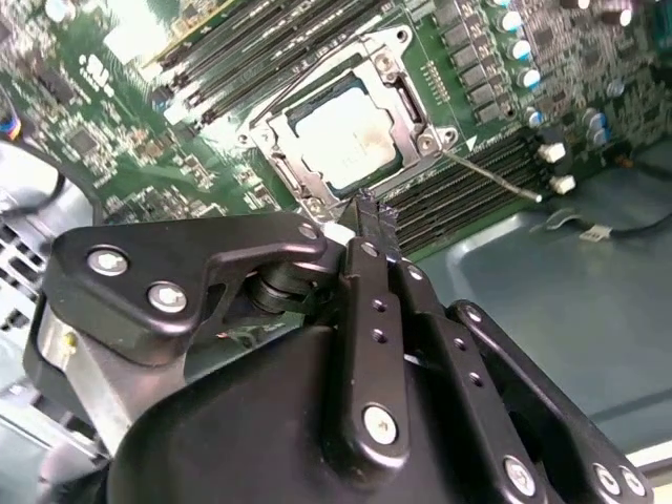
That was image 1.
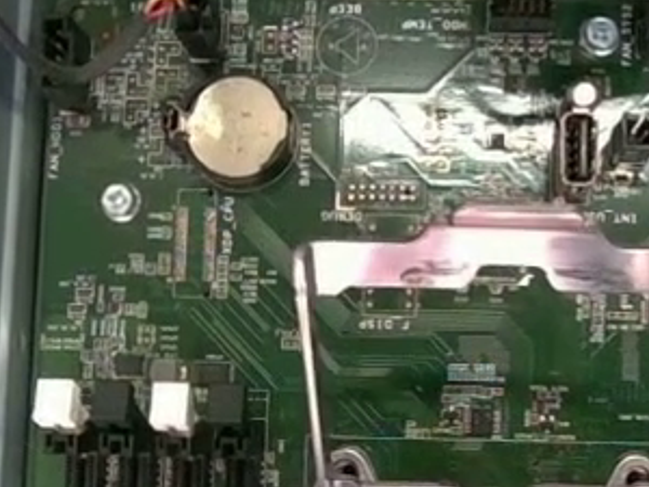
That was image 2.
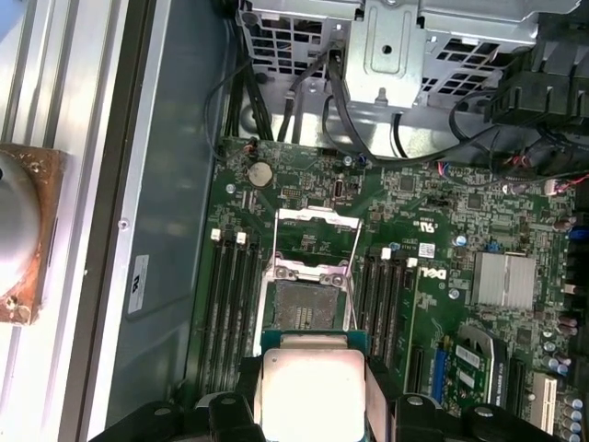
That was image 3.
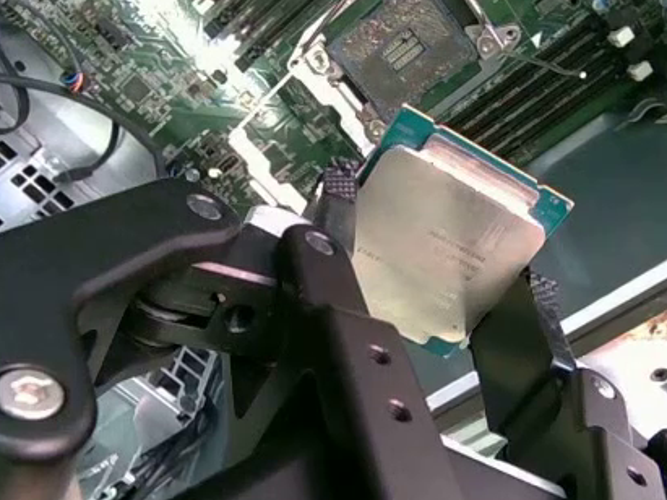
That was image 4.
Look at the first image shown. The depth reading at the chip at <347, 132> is 211 millimeters.
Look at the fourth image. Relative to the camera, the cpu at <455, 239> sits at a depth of 141 millimeters.
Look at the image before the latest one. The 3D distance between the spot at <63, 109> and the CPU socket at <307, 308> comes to 289 millimeters.
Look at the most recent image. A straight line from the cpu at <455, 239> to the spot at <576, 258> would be 143 millimeters long.
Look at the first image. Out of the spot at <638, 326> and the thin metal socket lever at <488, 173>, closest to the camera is the spot at <638, 326>.
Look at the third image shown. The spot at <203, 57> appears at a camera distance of 247 millimeters.
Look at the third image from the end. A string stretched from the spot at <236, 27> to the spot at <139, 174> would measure 36 millimeters.
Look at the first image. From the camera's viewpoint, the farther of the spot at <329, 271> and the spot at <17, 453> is the spot at <17, 453>.
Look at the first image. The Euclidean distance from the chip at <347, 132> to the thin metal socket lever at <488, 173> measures 83 millimeters.
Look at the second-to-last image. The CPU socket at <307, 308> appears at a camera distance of 297 millimeters.
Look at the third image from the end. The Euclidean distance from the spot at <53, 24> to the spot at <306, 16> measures 48 millimeters.
